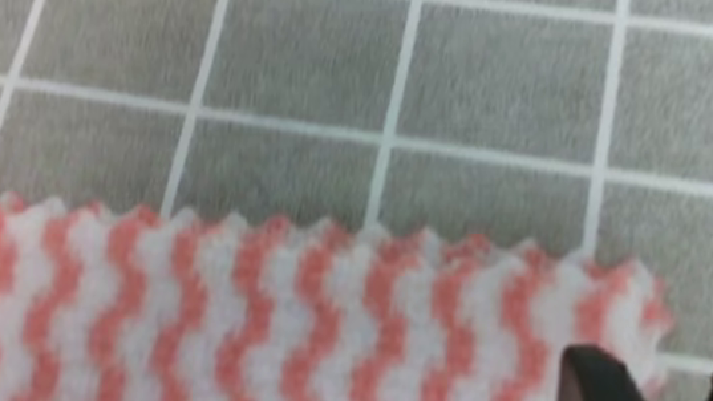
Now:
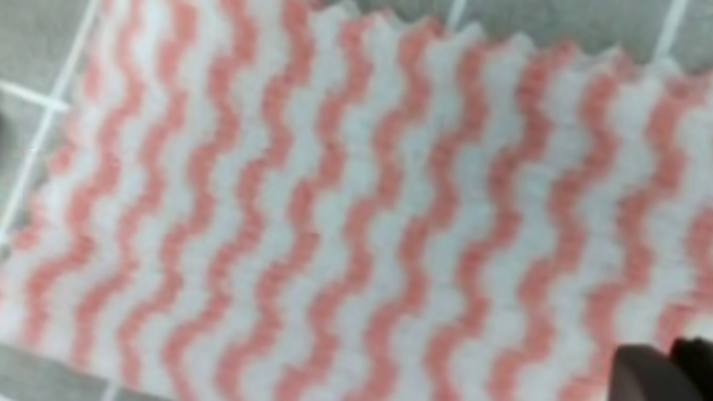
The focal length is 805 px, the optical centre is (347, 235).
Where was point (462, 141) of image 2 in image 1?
[184, 332]
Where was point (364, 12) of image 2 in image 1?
[71, 209]
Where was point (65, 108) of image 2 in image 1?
out of view
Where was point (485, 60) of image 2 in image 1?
[198, 245]
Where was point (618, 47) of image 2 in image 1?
[328, 218]
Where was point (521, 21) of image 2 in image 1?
[233, 202]
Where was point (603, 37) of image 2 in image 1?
[314, 210]
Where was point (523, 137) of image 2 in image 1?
[246, 320]
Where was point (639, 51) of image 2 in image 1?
[349, 219]
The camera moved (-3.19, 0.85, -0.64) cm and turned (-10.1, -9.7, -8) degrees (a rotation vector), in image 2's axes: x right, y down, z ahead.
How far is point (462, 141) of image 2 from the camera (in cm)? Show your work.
Same point in image 1: (184, 332)
Lens distortion: small
With the camera's turn undone = (184, 332) rotated by (10.1, 9.7, 8) degrees = (321, 176)
Parallax in x = 321 - 462 = -141 px
Pixels from centre = 321 - 347 = -26 px
Depth = (focal length * move right - pixels from centre * move ahead) / parallax = (805 * (-3.19) - (-26) * (-0.64)) / (-141) = (-2567.95 - 16.64) / (-141) = -2584.59 / (-141) = 18.3 cm
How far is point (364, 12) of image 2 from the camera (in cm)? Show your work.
Same point in image 1: (71, 209)
Lens distortion: small
With the camera's turn undone = (71, 209) rotated by (10.1, 9.7, 8) degrees = (227, 40)
Parallax in x = 227 - 364 = -137 px
Pixels from centre = 227 - 347 = -120 px
Depth = (focal length * move right - pixels from centre * move ahead) / parallax = (805 * (-3.19) - (-120) * (-0.64)) / (-137) = (-2567.95 - 76.8) / (-137) = -2644.75 / (-137) = 19.3 cm
